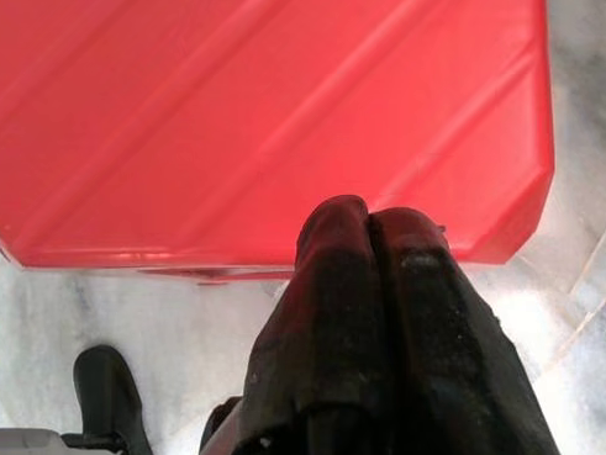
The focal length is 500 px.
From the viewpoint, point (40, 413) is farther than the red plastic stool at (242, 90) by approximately 0.46 m.
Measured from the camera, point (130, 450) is 0.63 m away.
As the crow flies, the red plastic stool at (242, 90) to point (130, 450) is 0.56 m.
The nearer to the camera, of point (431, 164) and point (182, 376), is point (431, 164).
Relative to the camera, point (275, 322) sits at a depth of 0.06 m.
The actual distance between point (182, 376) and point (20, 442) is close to 0.21 m.
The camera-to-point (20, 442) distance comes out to 0.47 m.
